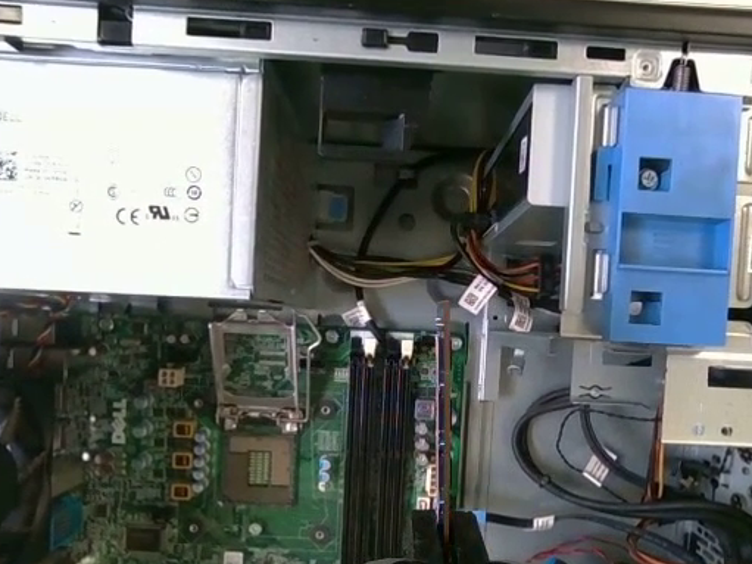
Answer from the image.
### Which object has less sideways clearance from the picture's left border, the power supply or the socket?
the power supply

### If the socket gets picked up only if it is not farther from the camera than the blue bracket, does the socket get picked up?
no

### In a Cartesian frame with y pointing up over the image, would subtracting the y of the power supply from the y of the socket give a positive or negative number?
negative

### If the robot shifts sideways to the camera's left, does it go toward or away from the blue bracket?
away from

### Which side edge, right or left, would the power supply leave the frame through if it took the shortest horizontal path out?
left

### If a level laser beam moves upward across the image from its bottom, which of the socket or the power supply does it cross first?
the socket

